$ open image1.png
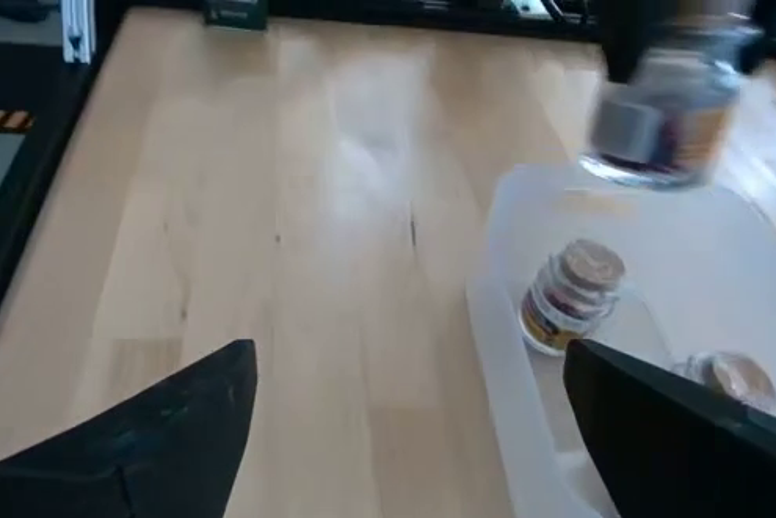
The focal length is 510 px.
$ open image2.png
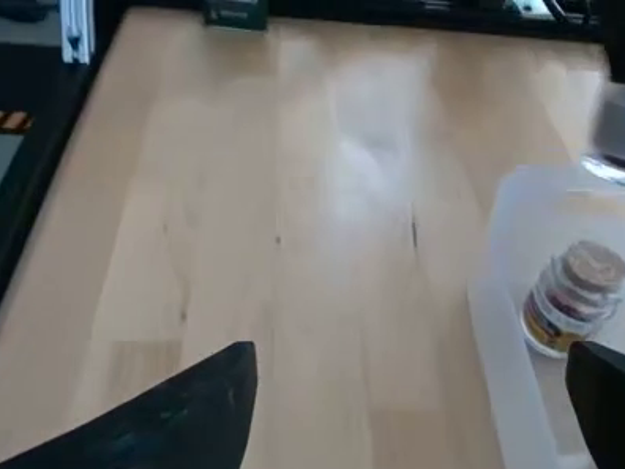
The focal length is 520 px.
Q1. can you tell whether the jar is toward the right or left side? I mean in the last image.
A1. right

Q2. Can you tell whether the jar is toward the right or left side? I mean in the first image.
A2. right

